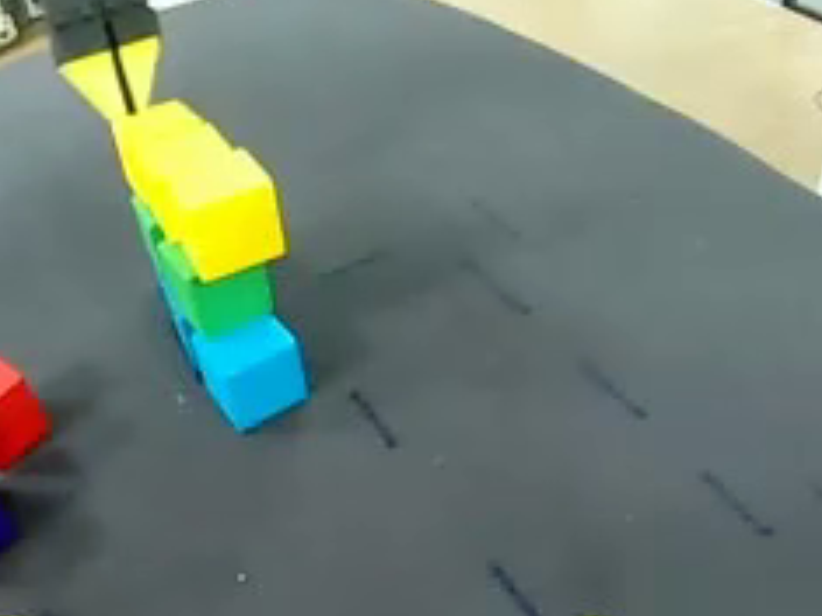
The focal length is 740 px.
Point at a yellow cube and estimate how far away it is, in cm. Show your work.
Pixel: (222, 215)
Endpoints: (167, 227), (275, 187)
Size in pixels = sqrt((275 - 167)^2 + (227 - 187)^2) = 115 px
Actual size ≈ 3.8 cm
Depth = focal length * actual size / size in pixels = 740 * 3.8 / 115 = 24.5 cm
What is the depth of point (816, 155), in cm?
175.0
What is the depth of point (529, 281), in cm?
31.7
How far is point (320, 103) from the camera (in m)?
0.473
